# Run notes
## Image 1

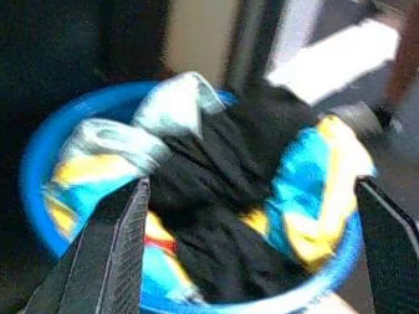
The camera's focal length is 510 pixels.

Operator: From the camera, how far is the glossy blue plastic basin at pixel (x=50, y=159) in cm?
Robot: around 47.6 centimetres
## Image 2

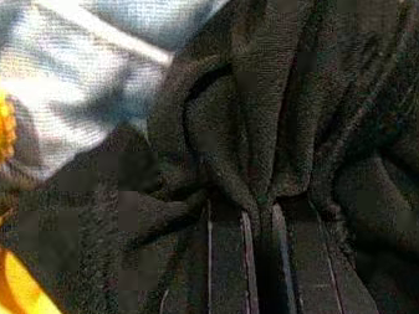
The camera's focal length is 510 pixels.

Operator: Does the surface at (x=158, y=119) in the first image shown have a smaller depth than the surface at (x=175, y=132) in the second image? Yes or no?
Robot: no
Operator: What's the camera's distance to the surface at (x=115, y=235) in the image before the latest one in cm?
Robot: around 8.7 centimetres
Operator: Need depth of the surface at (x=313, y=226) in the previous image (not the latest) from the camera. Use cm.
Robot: around 47.1 centimetres
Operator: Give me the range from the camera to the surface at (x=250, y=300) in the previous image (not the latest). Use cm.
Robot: around 44.2 centimetres
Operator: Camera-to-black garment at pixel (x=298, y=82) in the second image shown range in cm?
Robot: around 9.7 centimetres
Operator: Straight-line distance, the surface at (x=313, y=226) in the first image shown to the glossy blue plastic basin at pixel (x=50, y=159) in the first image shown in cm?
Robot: around 25.4 centimetres
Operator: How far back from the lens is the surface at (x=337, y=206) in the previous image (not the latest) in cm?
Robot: around 47.2 centimetres
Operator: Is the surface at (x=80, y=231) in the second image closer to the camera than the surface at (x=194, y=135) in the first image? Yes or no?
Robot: yes
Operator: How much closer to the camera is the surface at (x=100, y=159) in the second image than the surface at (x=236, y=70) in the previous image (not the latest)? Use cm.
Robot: 123.6 centimetres
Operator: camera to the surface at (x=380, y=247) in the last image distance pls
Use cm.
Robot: around 11.8 centimetres
